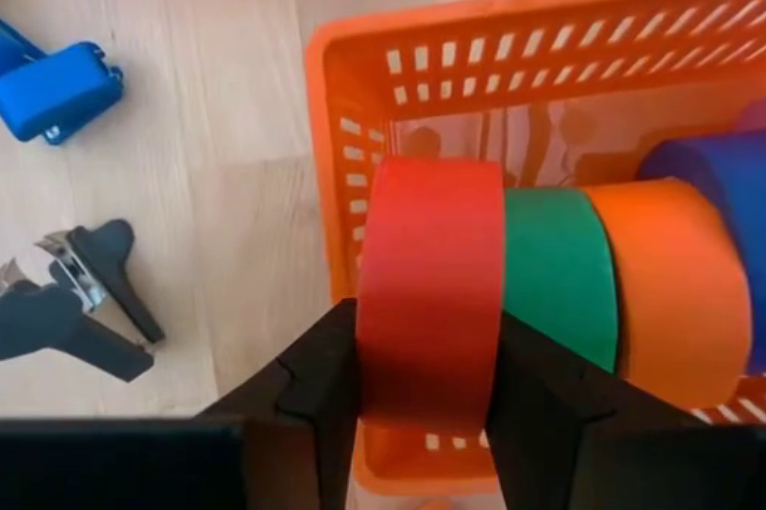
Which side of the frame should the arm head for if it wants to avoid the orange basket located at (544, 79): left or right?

left

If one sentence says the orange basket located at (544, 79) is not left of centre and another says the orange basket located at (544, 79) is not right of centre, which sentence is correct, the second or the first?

the first

